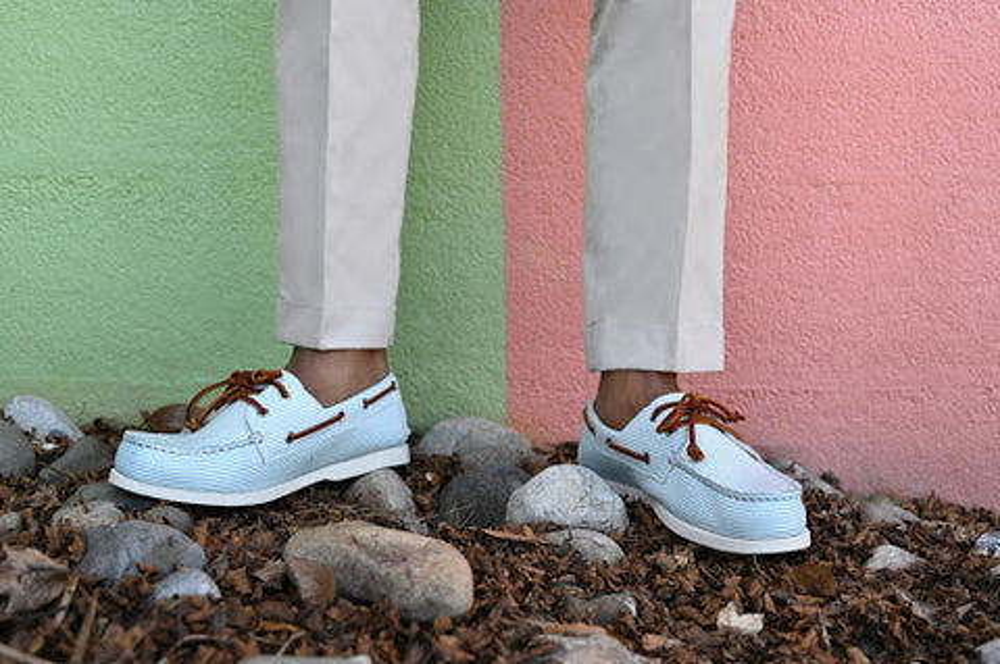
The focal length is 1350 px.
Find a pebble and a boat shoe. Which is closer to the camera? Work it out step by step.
Pebble: pixel (390, 567), depth ~ 105.4 cm
Boat shoe: pixel (265, 442), depth ~ 124.9 cm
Compare the depths: 105.4 < 124.9
Answer: pebble
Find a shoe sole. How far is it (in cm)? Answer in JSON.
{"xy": [269, 492], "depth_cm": 125.2}
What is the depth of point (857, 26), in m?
1.511
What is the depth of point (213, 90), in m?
1.551
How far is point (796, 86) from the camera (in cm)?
152.1
